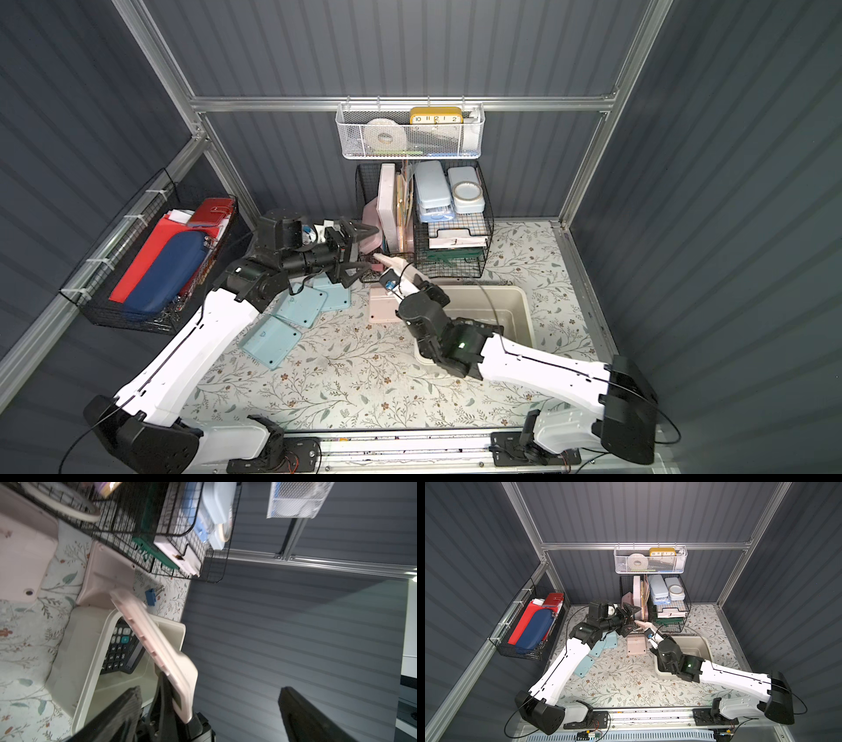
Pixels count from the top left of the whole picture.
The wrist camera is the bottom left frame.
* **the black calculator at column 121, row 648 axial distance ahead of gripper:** 25 centimetres
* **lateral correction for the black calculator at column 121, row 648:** left
